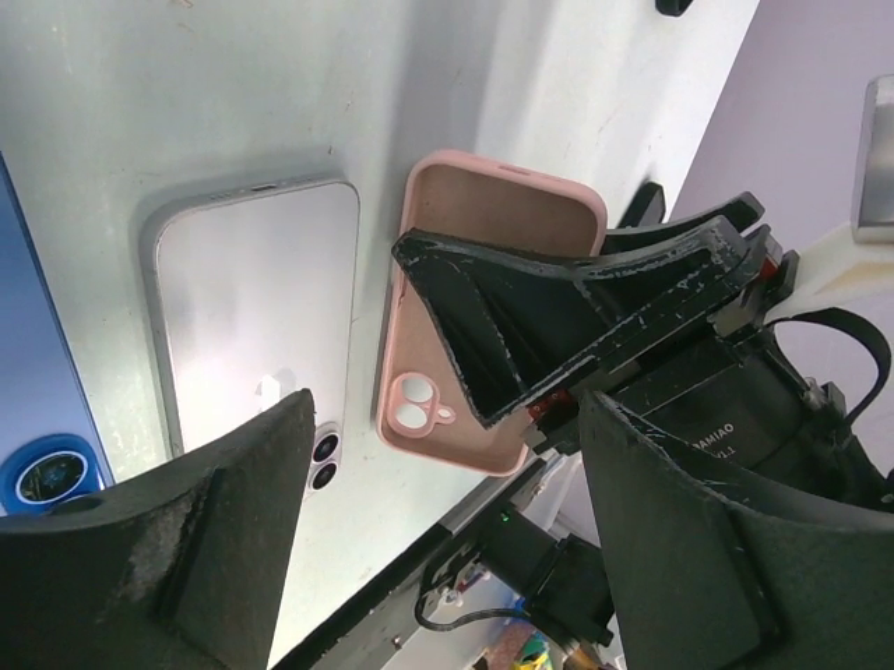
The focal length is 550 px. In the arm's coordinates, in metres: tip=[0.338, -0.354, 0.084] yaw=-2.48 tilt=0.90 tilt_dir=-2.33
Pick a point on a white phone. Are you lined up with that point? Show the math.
White phone: pixel (249, 265)
Spot straight below the gripper: (281, 302)
Error right in the image ≈ -0.007 m
Error up in the image ≈ 0.019 m
Image right, in the arm's axes = (cos(yaw), sin(yaw)) = (cos(-2.48), sin(-2.48)) = (-0.789, -0.614)
Image up, in the arm's axes = (-sin(yaw), cos(yaw)) = (0.614, -0.789)
Move = error right * image right + error up * image up = -0.007 * (-0.789, -0.614) + 0.019 * (0.614, -0.789) = (0.017, -0.011) m
New position = tip + move = (0.338, -0.354) + (0.017, -0.011) = (0.355, -0.365) m
Length of the move = sqrt(0.017^2 + (-0.011)^2) = 0.02025 m
Lined up (within 0.02 m)? 0.02025 >= 0.02, so no
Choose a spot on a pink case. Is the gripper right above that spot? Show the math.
Pink case: pixel (467, 196)
Spot straight below the gripper: (281, 302)
Error right in the image ≈ 0.073 m
Error up in the image ≈ 0.015 m
Image right, in the arm's axes = (cos(yaw), sin(yaw)) = (cos(-2.48), sin(-2.48)) = (-0.789, -0.614)
Image up, in the arm's axes = (-sin(yaw), cos(yaw)) = (0.614, -0.789)
Move = error right * image right + error up * image up = 0.073 * (-0.789, -0.614) + 0.015 * (0.614, -0.789) = (-0.048, -0.057) m
New position = tip + move = (0.338, -0.354) + (-0.048, -0.057) = (0.290, -0.411) m
Length of the move = sqrt((-0.048)^2 + (-0.057)^2) = 0.075 m
Lined up (within 0.02 m)? 0.075 >= 0.02, so no
